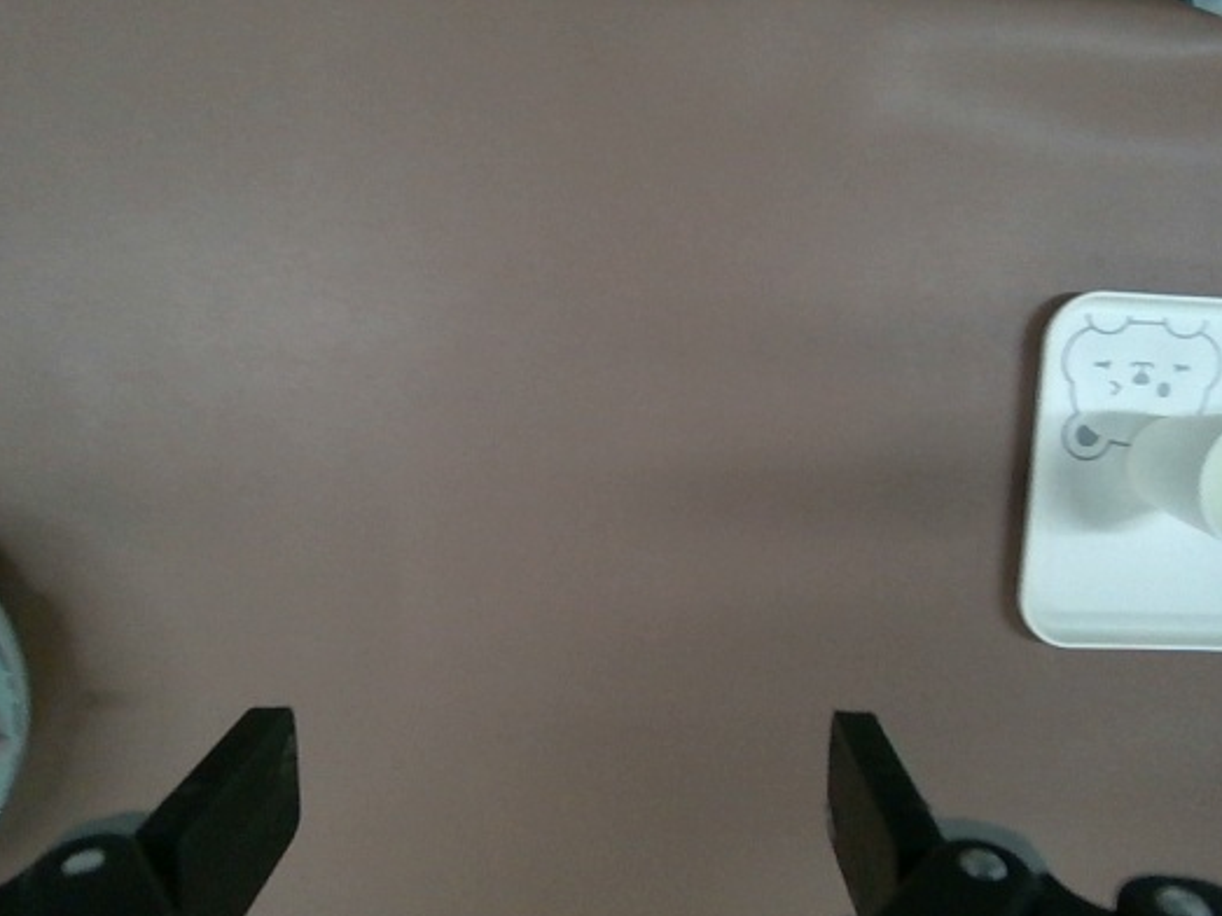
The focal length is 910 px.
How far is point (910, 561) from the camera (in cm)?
56.3
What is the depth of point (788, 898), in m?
0.577
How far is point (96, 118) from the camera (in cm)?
51.0
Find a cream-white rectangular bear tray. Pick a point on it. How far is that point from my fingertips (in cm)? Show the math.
Where the fingertips would meet: pixel (562, 761), depth ≈ 16.4 cm
Cream-white rectangular bear tray: pixel (1118, 573), depth ≈ 56.8 cm
Ahead = object depth - fingertip depth = 56.8 - 16.4 = 40.4 cm
Right of the fingertips ≈ 32.5 cm
Down from the fingertips ≈ 3.5 cm
Distance = sqrt(ahead^2 + right^2 + down^2) = sqrt(40.4^2 + 32.5^2 + 3.5^2) = 52.0 cm
